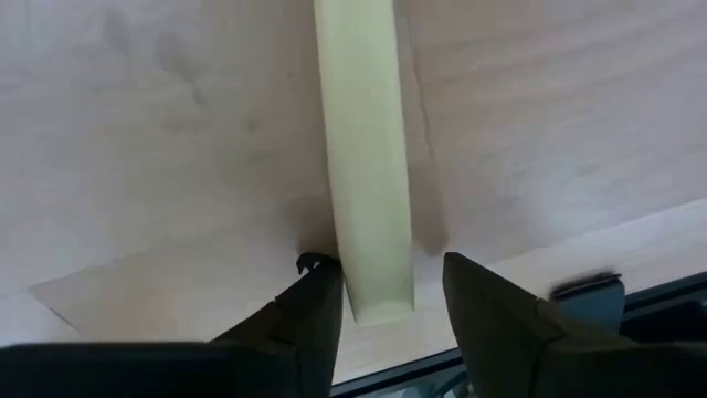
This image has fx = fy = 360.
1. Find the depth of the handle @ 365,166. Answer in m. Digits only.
0.067
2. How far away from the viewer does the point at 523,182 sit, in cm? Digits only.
8.7
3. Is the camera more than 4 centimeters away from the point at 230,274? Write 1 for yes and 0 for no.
1
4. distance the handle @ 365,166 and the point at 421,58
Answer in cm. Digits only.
2.3
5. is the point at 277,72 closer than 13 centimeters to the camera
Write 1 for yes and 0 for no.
1
